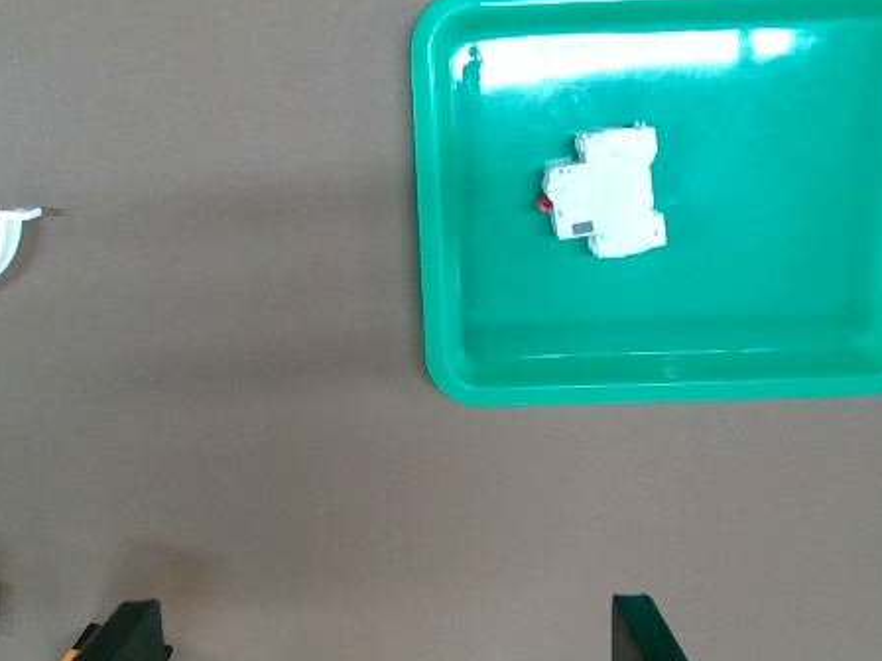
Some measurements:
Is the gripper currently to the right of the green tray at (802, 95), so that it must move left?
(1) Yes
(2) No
2
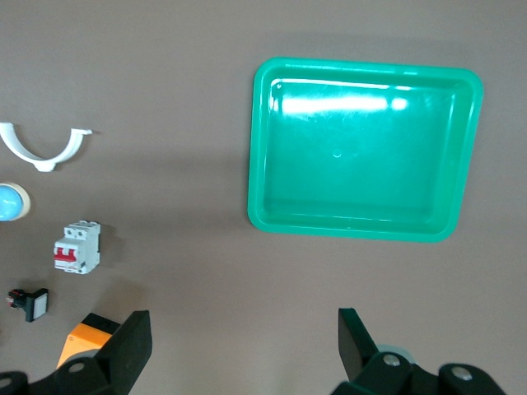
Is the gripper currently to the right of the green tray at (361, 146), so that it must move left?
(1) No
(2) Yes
1
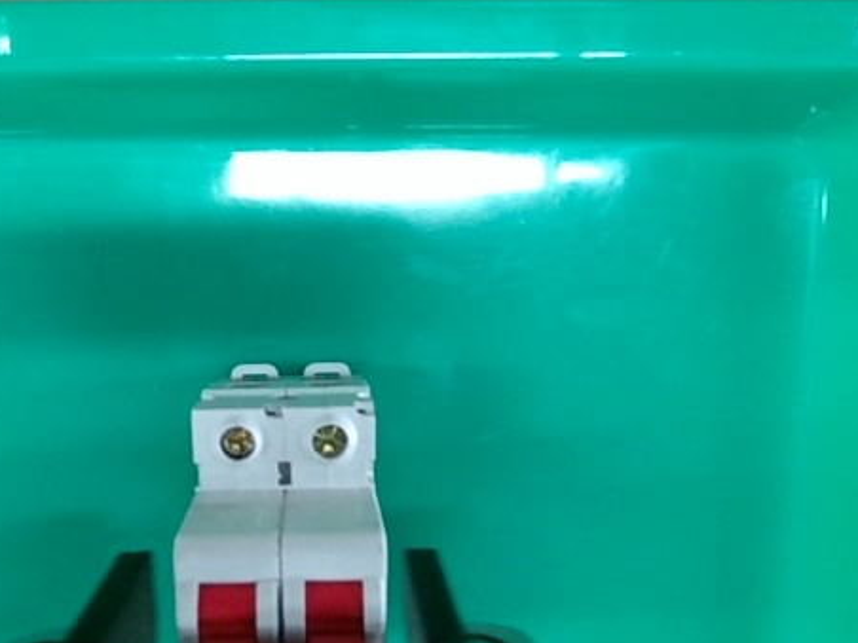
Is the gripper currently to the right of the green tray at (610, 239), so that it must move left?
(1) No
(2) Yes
1
